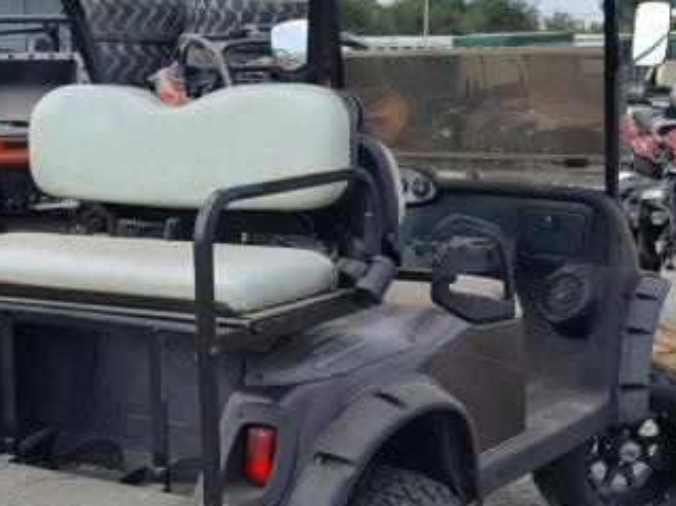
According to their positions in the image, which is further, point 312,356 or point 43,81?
point 43,81

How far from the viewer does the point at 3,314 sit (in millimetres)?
2786

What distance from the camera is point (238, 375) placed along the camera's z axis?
272cm

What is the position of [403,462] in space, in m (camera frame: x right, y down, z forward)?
(0.16, 0.50, 2.98)

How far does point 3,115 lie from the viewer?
11039mm

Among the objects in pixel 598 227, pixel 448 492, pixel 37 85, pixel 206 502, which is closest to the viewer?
pixel 206 502

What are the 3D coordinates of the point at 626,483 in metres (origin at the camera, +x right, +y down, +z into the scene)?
(0.95, 0.76, 4.13)

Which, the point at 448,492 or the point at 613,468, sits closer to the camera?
the point at 448,492

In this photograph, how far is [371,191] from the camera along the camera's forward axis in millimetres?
2868

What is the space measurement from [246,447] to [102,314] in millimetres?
402

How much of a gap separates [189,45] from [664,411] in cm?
707

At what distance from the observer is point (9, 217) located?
434 inches

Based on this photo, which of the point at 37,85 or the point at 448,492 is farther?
the point at 37,85

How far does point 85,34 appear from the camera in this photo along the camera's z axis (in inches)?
140

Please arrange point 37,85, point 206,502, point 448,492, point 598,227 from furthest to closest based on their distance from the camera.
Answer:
point 37,85, point 598,227, point 448,492, point 206,502

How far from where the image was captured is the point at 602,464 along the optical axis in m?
4.10

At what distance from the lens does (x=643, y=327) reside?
3.76 meters

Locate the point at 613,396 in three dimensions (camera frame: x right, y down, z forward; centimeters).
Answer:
(81, 42, 370)

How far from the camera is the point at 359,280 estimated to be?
109 inches

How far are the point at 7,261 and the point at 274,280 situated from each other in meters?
0.65

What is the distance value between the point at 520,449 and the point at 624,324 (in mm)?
698

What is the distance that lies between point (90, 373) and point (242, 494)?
0.71 metres

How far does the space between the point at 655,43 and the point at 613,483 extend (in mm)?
1417
